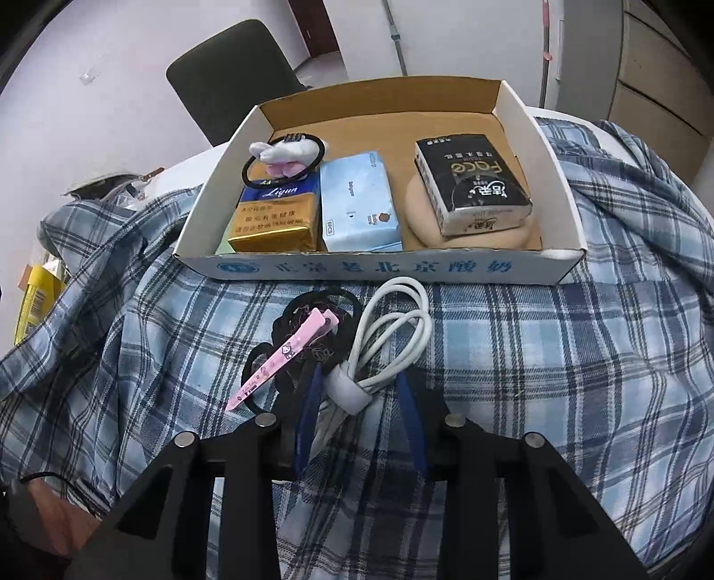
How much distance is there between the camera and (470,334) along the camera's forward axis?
5.16 inches

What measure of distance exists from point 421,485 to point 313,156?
193 mm

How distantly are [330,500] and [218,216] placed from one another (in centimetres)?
20.5

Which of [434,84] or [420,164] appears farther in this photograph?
[434,84]

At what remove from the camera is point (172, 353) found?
170 mm

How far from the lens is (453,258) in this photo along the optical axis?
11.5 centimetres

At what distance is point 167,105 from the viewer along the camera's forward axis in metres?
1.172

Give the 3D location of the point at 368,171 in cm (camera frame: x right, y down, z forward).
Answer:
(0.8, -8.0, 16.2)

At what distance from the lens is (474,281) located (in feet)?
0.449

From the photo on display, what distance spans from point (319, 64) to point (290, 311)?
3.708 m

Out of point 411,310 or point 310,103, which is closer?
point 411,310

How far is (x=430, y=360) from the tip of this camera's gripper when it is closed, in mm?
37

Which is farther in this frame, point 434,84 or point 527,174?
point 434,84

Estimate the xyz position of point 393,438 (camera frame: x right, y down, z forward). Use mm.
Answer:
(18, 67, 117)

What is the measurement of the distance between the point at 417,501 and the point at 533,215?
0.179m

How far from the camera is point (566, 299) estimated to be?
123mm

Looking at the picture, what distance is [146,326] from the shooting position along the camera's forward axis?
0.162 metres

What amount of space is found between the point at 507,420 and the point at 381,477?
0.066 metres

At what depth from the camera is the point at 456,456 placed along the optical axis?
0.064m

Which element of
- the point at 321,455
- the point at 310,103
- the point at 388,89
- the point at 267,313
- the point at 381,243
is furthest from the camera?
the point at 310,103

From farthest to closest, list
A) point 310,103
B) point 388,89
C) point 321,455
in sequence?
point 310,103, point 388,89, point 321,455

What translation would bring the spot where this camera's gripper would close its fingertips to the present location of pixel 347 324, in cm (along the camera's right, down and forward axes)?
(-0.5, -2.4, 0.6)

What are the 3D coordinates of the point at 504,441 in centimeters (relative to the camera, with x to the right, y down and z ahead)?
(4.5, 4.3, 6.6)

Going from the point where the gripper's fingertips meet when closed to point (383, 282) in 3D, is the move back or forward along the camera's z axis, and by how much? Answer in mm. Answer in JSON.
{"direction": "forward", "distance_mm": 24}

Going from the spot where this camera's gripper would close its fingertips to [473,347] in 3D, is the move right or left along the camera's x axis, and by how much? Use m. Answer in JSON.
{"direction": "right", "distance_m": 0.058}

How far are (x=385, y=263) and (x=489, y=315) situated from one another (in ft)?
0.202

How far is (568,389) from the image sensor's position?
103mm
